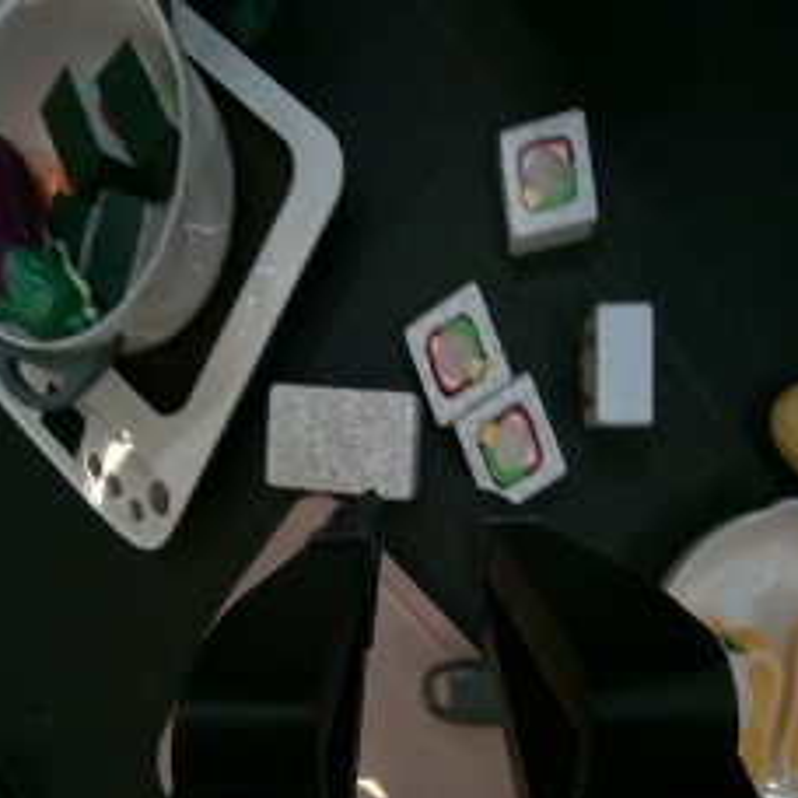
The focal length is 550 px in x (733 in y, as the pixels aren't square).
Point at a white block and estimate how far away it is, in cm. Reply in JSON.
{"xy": [544, 166], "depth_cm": 24.1}
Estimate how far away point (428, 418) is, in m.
0.270
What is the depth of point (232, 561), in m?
0.287
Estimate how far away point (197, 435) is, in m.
0.258
